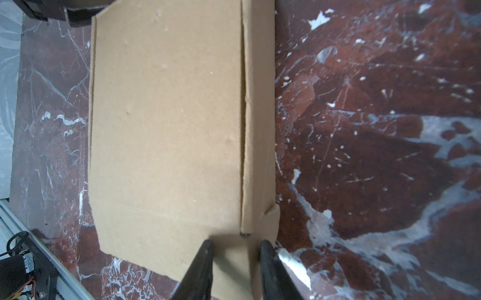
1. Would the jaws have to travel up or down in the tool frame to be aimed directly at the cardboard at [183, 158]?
You'd move up.
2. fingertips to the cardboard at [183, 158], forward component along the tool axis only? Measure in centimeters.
Roughly 2.6 cm ahead of the tips.
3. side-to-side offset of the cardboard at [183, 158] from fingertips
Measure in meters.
Something like 0.029 m left.
